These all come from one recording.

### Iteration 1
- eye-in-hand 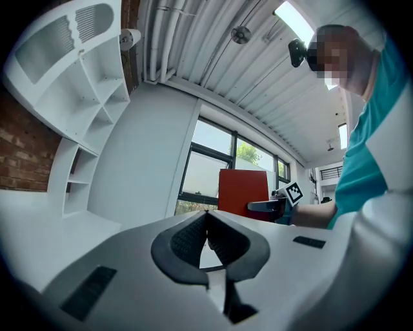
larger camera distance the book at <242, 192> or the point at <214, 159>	point at <214, 159>
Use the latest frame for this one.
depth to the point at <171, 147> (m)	1.19

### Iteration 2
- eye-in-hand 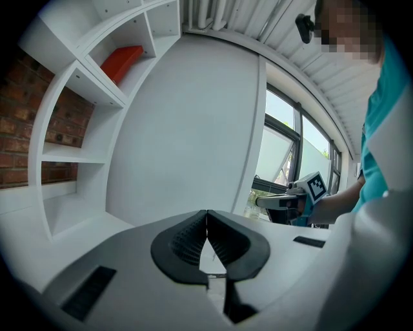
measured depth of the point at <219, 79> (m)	0.70
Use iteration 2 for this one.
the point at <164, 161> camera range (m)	0.65
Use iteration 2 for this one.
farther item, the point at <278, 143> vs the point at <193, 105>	point at <278, 143>
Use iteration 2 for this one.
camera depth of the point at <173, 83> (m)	0.65
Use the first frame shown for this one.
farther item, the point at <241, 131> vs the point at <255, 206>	point at <241, 131>
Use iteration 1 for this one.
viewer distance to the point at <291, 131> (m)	2.07
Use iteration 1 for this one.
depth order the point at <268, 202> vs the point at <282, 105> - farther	point at <282, 105>
